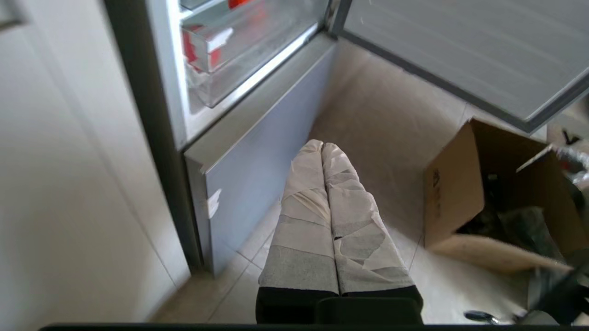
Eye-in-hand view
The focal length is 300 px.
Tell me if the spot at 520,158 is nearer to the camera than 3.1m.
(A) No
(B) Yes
B
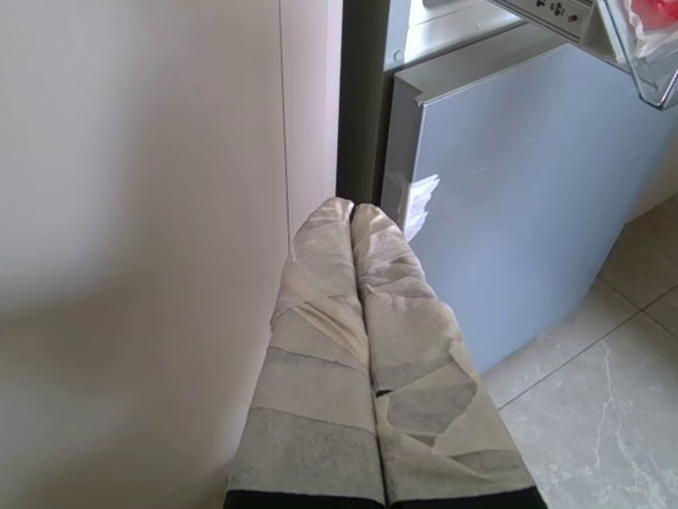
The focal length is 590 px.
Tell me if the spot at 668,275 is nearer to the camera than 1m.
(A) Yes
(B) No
B
